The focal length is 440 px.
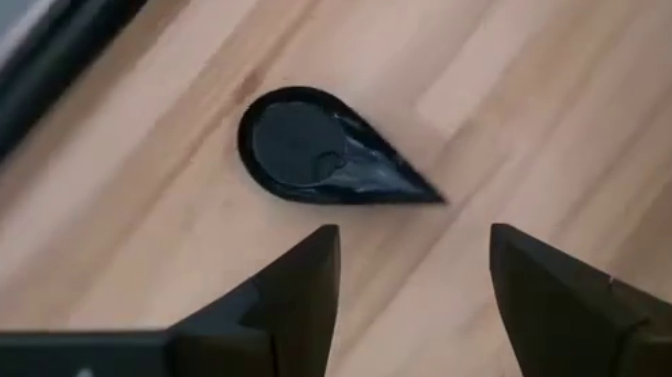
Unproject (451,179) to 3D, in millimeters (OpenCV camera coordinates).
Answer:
(53, -4, 198)

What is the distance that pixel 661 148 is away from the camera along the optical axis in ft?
0.618

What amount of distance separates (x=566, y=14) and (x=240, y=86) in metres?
0.158

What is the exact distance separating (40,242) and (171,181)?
0.065 meters

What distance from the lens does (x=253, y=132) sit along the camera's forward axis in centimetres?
19.8

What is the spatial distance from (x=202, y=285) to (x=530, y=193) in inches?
6.11

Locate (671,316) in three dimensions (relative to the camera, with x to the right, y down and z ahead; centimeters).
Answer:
(4.8, 1.9, 5.9)

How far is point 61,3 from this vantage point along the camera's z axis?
19.9 cm

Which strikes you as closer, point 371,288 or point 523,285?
point 523,285

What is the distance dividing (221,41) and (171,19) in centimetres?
2.7

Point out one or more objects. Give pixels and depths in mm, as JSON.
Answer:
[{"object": "teardrop plate", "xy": [322, 153], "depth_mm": 192}]

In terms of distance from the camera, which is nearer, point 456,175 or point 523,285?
point 523,285

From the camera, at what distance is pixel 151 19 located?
21.5 cm

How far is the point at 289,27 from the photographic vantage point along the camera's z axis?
0.208 meters

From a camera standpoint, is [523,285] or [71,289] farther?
[71,289]

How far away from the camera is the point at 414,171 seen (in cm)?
18.9

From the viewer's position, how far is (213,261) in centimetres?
20.8

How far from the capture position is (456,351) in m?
0.195
